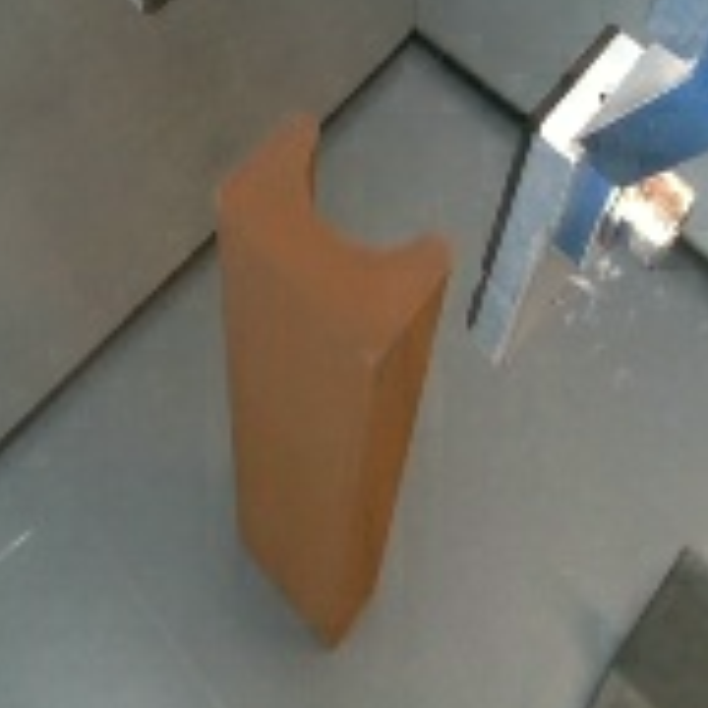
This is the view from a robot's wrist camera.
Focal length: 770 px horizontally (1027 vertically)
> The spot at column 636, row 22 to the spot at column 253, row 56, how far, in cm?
About 17.9 cm.
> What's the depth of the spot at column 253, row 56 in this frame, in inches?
About 13.7 in.
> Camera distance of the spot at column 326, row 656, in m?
About 0.283 m.
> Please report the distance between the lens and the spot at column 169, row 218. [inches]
About 13.0 in.
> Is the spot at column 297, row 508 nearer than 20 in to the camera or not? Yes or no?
Yes.
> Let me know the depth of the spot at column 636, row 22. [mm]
About 365 mm.
